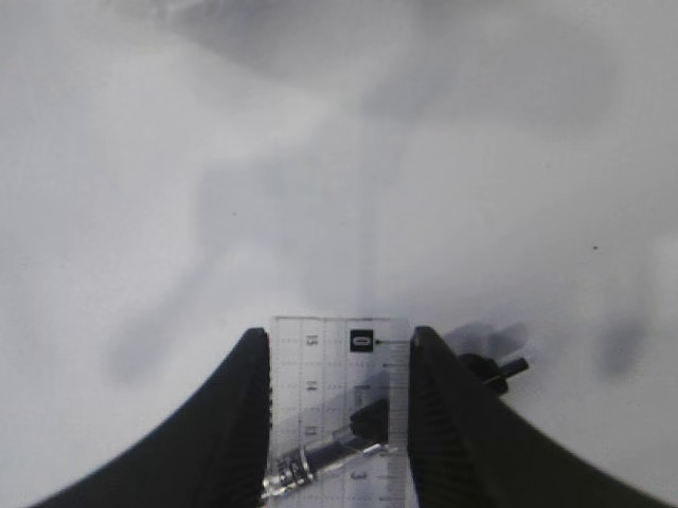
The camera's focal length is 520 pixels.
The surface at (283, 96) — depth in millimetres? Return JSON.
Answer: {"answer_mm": 163}
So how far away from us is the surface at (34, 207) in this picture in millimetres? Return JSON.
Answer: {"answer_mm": 165}
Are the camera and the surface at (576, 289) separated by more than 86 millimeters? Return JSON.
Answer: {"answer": true}
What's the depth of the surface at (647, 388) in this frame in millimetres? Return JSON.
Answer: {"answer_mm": 173}
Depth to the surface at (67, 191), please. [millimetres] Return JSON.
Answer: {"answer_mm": 165}
